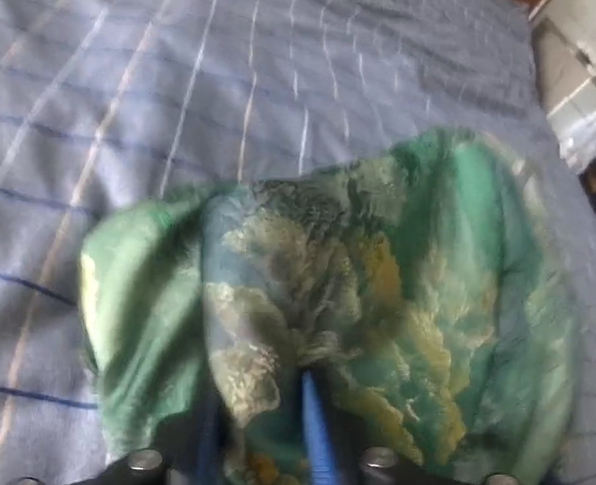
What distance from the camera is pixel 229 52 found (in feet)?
1.15

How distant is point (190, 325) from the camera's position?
0.381 ft

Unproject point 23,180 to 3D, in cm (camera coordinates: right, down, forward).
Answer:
(-15.0, -3.8, 18.6)

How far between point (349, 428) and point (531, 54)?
6.049 ft

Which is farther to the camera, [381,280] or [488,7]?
[488,7]

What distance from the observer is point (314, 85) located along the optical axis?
0.39 meters

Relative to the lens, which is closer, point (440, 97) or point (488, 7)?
point (440, 97)

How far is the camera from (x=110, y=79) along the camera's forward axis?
257mm

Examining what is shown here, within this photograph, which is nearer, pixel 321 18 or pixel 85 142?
pixel 85 142

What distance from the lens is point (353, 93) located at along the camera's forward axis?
42.6 centimetres

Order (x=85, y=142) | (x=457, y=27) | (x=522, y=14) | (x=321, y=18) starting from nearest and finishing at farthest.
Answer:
(x=85, y=142), (x=321, y=18), (x=457, y=27), (x=522, y=14)

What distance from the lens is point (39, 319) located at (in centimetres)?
15.7

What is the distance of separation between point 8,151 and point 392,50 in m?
0.58

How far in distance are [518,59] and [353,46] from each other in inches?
47.76

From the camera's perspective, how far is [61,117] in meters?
0.22

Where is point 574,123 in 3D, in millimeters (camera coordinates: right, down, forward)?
(1295, -576, 1513)

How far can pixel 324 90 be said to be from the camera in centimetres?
39.6

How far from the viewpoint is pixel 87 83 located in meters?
0.24

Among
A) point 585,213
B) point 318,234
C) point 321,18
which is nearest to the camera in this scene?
point 318,234

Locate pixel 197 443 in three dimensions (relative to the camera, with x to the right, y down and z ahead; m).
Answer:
(-0.021, 0.042, 0.076)

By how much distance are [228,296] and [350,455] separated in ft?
0.18

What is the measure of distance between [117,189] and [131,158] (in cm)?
2.7

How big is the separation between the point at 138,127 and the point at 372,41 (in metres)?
0.47
